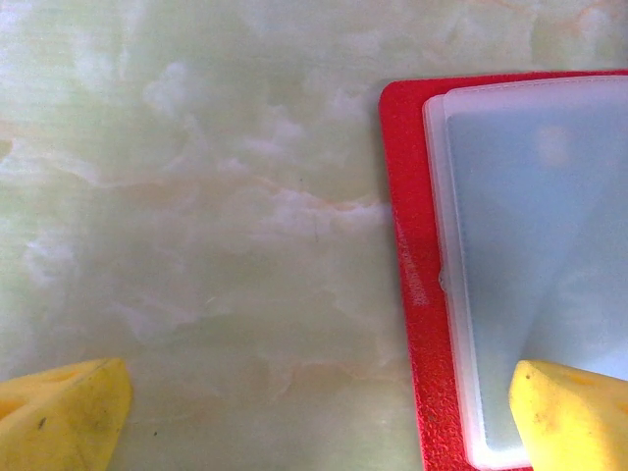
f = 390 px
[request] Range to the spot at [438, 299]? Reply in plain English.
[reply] Estimated at 9.9cm.
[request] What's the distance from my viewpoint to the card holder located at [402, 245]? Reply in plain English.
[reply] It's about 10.1cm away.
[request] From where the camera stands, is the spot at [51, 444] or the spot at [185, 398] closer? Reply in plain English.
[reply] Closer: the spot at [51, 444]
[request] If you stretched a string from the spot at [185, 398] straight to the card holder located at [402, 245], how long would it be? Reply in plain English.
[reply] It comes to 6.7cm.
